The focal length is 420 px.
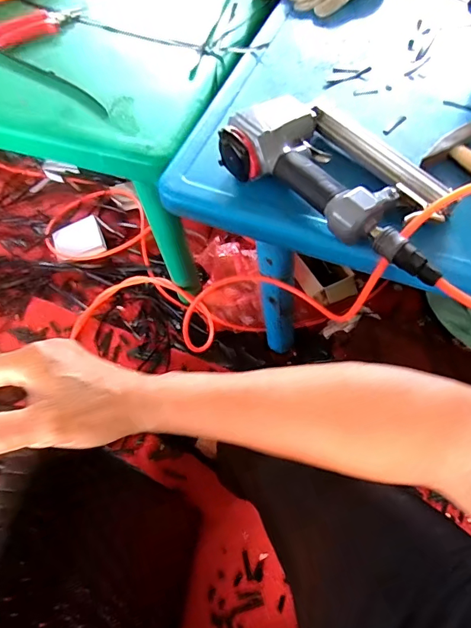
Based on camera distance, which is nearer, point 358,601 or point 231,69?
point 358,601

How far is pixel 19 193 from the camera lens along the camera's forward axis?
132.7 cm

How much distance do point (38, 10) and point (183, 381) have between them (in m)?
0.800

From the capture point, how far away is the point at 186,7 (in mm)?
767

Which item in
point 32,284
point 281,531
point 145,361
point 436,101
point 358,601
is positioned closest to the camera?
point 358,601

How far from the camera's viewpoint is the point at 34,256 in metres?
1.163

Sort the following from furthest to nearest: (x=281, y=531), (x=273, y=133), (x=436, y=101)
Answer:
(x=436, y=101), (x=273, y=133), (x=281, y=531)

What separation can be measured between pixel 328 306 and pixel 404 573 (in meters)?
0.647

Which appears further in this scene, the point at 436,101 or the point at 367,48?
the point at 367,48

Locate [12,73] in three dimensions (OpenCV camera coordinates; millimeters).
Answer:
(-329, -354, 693)

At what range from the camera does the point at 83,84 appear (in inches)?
26.18

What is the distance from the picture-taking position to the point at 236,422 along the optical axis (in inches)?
10.46

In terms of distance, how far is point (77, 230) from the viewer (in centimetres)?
117.8

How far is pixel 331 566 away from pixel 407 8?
82.7 cm

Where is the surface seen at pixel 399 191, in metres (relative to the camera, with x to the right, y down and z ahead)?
(0.181, -0.134, 0.466)

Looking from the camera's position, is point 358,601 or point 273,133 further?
point 273,133

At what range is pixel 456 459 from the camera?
21.8 centimetres

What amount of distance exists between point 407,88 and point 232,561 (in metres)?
0.823

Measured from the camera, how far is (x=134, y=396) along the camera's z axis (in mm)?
260

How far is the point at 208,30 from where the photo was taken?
2.369ft

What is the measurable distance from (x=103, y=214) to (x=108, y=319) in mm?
349

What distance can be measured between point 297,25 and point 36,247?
0.835 metres

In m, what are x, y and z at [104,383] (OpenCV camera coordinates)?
(-0.078, 0.042, 0.258)
